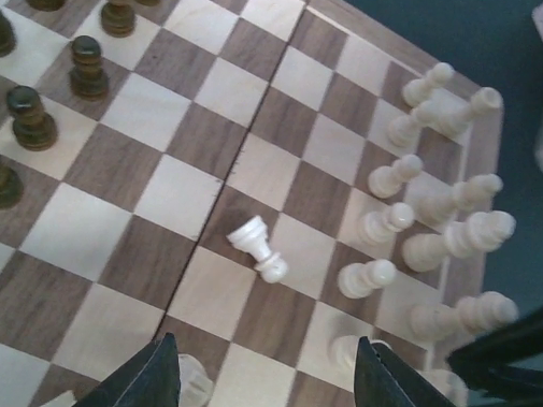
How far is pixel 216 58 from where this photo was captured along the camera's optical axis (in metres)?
0.210

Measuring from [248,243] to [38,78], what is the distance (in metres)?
0.112

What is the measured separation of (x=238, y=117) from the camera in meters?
0.202

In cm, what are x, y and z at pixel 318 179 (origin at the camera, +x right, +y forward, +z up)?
(2.3, 20.6, 1.1)

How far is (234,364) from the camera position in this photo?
16.2 centimetres

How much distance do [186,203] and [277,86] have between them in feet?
0.265

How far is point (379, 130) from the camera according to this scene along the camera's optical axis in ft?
0.756

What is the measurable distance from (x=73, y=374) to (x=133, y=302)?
31mm

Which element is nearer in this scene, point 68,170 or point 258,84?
point 68,170

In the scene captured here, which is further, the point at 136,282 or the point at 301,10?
the point at 301,10

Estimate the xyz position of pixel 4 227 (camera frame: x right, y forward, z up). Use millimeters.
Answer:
(-97, 152, -9)

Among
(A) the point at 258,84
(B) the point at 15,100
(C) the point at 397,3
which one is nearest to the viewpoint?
(B) the point at 15,100

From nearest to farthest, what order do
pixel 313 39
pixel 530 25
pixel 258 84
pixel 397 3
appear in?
pixel 258 84, pixel 313 39, pixel 397 3, pixel 530 25

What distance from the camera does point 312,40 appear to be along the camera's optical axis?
0.773 feet

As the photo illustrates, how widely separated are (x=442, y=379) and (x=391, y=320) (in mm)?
36

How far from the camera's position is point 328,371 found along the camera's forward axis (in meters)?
0.175

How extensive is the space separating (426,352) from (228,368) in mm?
95

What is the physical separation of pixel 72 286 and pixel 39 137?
0.190 feet

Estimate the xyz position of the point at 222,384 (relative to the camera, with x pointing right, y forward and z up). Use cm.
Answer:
(-1.9, 15.8, -6.9)

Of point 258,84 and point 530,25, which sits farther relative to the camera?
point 530,25

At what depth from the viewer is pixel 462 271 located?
0.714 feet

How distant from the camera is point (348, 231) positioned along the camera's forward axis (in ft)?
0.661

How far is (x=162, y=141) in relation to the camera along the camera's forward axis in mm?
184
